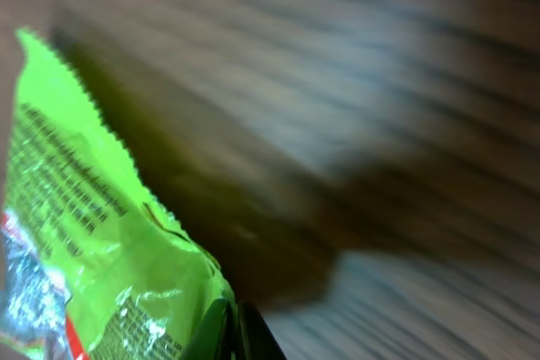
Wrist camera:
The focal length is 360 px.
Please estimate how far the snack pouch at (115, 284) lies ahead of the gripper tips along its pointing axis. 22 millimeters
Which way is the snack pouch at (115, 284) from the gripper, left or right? Left
